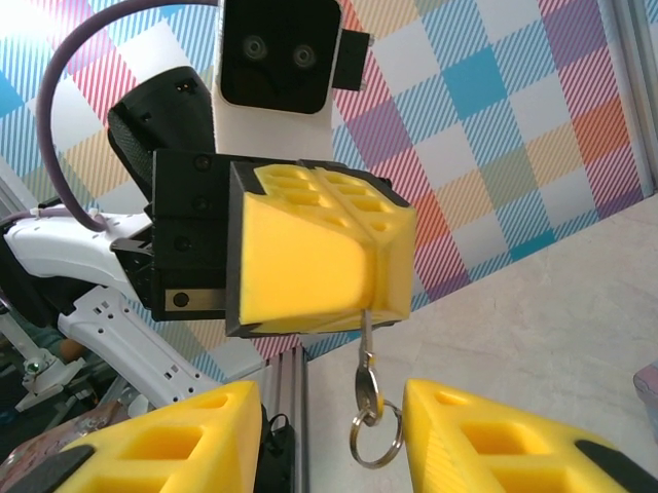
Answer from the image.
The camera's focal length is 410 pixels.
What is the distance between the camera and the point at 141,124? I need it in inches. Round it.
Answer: It's about 8 inches away.
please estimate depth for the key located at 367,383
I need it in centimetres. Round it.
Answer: It's 9 centimetres away.
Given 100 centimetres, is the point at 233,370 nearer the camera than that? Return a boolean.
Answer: True
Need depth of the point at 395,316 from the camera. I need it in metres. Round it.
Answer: I'd say 0.10 metres.
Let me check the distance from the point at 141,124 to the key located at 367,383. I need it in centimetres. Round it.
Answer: Around 18 centimetres.
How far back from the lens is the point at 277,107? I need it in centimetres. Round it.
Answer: Its depth is about 16 centimetres.
